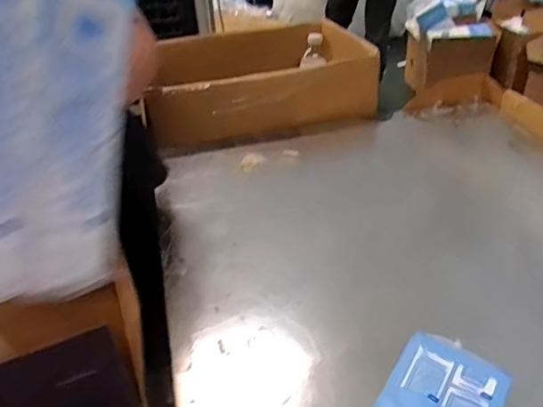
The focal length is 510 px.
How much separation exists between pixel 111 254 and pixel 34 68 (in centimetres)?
20.1

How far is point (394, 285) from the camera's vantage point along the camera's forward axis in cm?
71.1

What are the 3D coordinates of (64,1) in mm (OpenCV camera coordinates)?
(-151, -148, 371)

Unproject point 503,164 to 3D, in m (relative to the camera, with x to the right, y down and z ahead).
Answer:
(0.416, -0.069, 0.910)

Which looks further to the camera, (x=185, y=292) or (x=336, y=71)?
(x=336, y=71)

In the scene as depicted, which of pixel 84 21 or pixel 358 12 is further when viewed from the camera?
pixel 358 12

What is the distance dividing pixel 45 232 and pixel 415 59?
234.1 centimetres

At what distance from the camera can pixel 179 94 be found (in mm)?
966

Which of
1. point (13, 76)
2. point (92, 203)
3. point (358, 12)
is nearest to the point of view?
point (13, 76)

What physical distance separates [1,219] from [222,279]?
36.4 centimetres

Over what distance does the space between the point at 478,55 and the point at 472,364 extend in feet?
6.520

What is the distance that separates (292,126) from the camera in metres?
1.069

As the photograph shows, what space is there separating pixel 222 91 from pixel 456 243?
20.33 inches

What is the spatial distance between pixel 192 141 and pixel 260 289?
445 mm

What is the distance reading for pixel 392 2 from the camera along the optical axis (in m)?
2.222

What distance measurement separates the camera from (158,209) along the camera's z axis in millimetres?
843

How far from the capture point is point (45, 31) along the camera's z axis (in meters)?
0.368

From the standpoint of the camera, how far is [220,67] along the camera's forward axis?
1194mm

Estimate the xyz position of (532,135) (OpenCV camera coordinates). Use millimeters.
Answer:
(498, -130, 967)

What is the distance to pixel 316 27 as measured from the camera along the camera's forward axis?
1.257 meters

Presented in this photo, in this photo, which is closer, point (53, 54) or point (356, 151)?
point (53, 54)

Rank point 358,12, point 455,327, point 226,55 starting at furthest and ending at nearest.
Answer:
1. point 358,12
2. point 226,55
3. point 455,327

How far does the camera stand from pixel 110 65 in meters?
0.425
